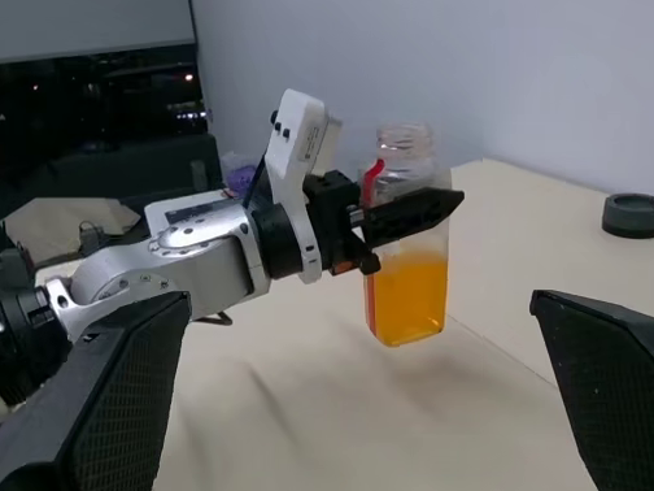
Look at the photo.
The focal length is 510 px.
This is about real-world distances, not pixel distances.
- Report the point-to-point distance between point <360, 431> and point <271, 376>.
- about 9.4 cm
- For the log: distance between point <242, 455> and point <414, 370>?
- about 14.6 cm
- Give me the depth of point <409, 244>.
- about 35.5 cm
